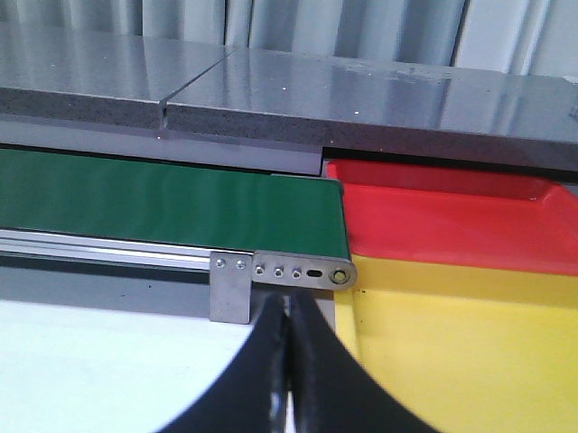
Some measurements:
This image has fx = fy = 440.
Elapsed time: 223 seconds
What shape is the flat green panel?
The flat green panel is rectangular.
Say the depth of the yellow tray at pixel (461,353).
About 0.354 m.
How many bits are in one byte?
There are eight bits in one byte.
If you stretched a string from the yellow tray at pixel (461,353) straight to the red tray at pixel (452,217), how long would it be?
Roughly 0.245 m in a straight line.
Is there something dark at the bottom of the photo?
Yes, a dark, pointed object is at the bottom of the photo.
does the red tray at pixel (452,217) sit further than 1.2 m away from the lens
no
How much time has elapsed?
The elapsed time is 223 seconds.
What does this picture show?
It shows a dark gripper reaching over a white surface toward a green panel with a metal edge, with empty red and yellow areas on the right and grey speckled slabs behind.
